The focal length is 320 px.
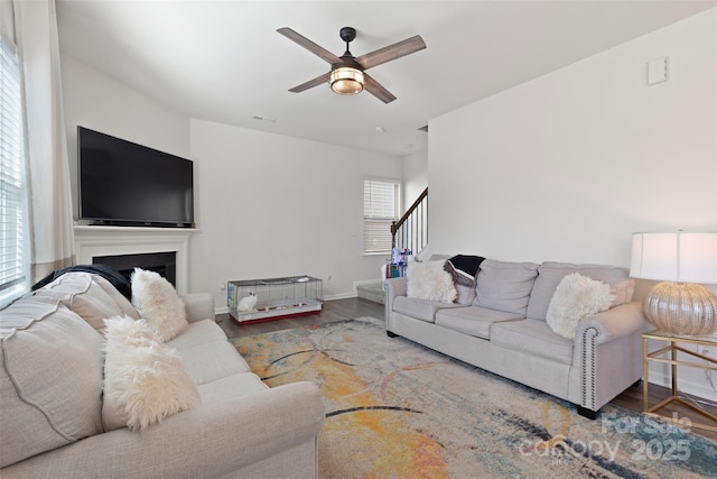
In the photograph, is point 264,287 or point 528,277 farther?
point 264,287

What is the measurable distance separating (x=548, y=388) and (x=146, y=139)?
14.9 ft

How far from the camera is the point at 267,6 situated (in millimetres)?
2211

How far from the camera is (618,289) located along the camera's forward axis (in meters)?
2.37

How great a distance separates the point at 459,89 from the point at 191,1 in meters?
2.59

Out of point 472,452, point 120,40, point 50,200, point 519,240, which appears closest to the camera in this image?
point 472,452

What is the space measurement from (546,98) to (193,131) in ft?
14.0

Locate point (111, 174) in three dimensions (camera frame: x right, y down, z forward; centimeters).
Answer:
(-235, -62, 306)

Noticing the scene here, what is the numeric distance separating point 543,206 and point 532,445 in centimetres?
229

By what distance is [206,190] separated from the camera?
4.45 m

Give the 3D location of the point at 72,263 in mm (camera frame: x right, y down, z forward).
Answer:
(-2130, 175, 2389)

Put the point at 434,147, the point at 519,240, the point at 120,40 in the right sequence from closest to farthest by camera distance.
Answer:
the point at 120,40
the point at 519,240
the point at 434,147

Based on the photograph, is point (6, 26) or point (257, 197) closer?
point (6, 26)

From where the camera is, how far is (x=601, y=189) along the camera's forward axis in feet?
9.36

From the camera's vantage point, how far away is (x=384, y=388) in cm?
236

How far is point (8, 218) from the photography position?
72.5 inches

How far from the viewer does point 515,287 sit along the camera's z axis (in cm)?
296

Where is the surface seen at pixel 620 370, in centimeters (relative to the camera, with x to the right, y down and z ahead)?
(177, 89, 217)

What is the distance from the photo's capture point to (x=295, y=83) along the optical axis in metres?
3.33

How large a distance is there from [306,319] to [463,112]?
131 inches

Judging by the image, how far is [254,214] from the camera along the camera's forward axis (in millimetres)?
4852

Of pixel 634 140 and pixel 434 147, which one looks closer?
pixel 634 140

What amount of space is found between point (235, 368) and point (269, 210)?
350 centimetres
